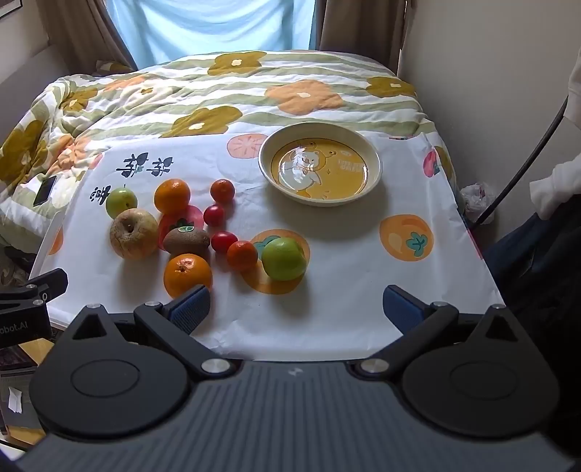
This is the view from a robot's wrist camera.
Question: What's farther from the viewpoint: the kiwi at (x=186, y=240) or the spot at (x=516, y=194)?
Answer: spot at (x=516, y=194)

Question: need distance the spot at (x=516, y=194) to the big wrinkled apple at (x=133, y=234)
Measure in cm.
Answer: 97.3

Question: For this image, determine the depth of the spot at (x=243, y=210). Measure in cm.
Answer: 40.0

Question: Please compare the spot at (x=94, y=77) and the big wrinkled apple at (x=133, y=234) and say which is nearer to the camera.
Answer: big wrinkled apple at (x=133, y=234)

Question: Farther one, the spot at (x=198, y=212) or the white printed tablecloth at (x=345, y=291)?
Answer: spot at (x=198, y=212)

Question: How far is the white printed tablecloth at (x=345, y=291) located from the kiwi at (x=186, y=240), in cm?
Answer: 21.1

